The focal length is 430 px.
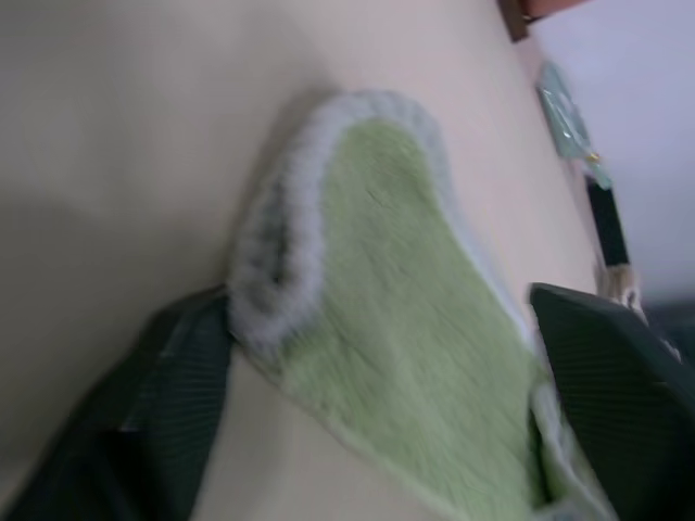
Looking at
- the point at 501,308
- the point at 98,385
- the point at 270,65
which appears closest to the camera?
the point at 98,385

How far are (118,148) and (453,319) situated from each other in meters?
0.128

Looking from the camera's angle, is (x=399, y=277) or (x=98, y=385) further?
(x=399, y=277)

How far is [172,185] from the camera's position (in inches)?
3.54

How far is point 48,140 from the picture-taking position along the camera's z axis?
0.075 m

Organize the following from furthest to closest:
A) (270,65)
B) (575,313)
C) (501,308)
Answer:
(501,308) → (270,65) → (575,313)

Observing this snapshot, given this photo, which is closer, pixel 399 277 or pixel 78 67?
pixel 78 67

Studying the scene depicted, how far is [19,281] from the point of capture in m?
0.069

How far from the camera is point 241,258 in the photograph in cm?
9.3

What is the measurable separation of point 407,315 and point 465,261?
56mm

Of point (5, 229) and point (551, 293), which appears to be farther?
point (551, 293)

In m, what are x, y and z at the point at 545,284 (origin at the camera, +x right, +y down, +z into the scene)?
(0.046, 0.005, 0.100)

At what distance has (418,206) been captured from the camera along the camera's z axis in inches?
6.08

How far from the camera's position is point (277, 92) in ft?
0.386

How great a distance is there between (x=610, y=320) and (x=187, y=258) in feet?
0.264

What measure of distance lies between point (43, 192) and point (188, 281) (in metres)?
0.029

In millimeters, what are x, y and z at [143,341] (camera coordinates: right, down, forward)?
(-33, 13, 69)

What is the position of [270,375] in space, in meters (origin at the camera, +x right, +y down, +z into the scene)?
(-0.016, 0.024, 0.091)

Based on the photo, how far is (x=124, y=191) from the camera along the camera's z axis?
8.3cm

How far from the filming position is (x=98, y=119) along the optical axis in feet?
0.268

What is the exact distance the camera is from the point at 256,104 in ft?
0.364
